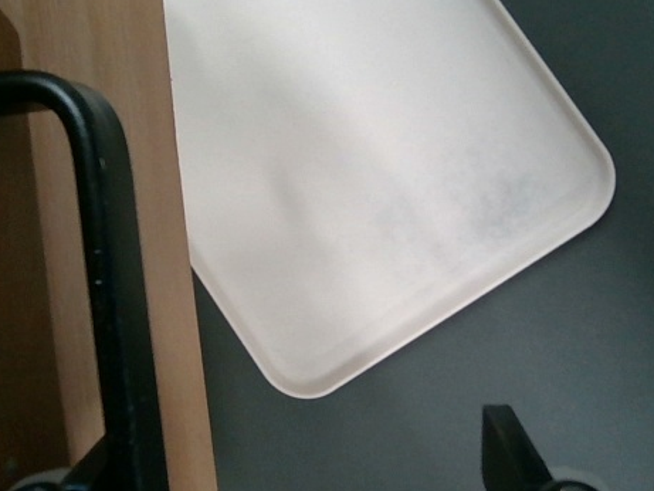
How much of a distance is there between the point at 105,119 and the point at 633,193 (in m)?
0.320

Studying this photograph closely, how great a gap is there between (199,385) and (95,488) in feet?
0.356

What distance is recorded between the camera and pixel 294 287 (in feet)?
1.263

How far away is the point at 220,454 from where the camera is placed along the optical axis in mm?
412

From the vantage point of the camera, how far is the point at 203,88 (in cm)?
38.5

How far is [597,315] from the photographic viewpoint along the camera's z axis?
0.344 metres

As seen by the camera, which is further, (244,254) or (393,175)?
(244,254)

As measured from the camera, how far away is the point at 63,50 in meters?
0.163

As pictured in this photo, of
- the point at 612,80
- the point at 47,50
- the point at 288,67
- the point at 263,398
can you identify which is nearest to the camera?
the point at 47,50

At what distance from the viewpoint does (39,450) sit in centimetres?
13.7

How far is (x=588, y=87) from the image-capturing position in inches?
13.05

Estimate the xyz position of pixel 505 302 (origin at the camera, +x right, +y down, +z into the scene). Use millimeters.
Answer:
(118, 38, 356)

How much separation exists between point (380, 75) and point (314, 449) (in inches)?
10.42

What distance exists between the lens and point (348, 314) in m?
0.379

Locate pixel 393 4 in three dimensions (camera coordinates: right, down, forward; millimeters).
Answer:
(44, -158, 352)

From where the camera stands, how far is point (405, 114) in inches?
14.08

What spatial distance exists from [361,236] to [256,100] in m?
0.119

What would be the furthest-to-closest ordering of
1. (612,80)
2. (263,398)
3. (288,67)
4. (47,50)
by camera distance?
(263,398)
(288,67)
(612,80)
(47,50)

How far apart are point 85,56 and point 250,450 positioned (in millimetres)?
314

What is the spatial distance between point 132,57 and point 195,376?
12.4cm

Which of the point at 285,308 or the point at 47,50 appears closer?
the point at 47,50

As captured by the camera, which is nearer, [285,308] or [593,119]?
[593,119]

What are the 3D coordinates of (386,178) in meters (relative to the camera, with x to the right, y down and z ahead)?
(0.040, -0.045, 0.364)
